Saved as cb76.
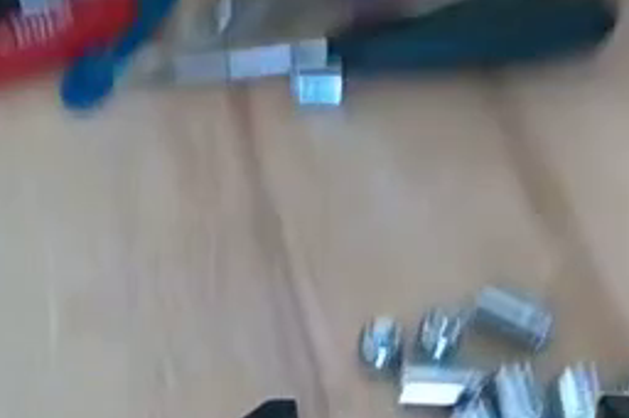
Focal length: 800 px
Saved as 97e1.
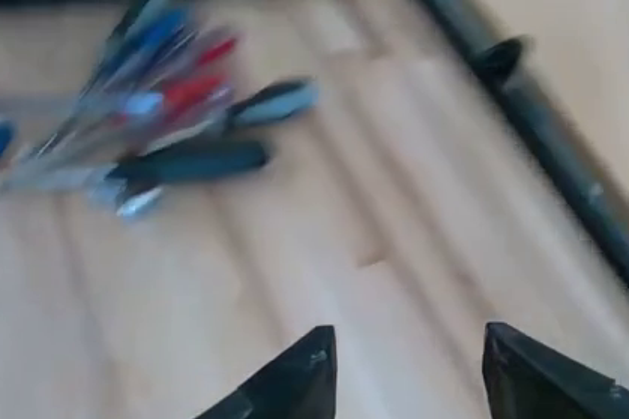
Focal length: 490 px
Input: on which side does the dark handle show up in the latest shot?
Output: left
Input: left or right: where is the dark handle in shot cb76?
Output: right
